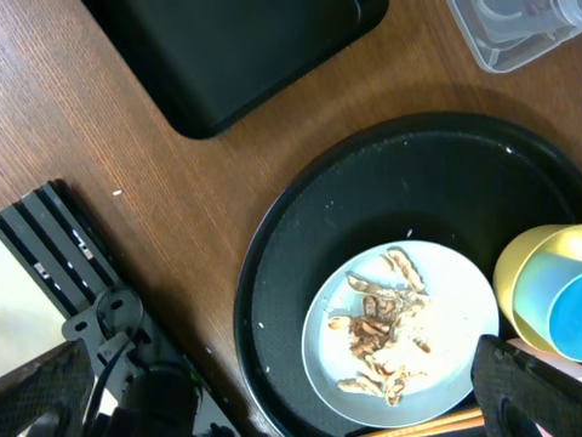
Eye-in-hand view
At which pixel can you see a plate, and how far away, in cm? (455, 302), 37.9 centimeters
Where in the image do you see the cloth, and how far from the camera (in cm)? I can't spot any cloth.
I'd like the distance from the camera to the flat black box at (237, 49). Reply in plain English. Estimated at 31.8 centimeters.
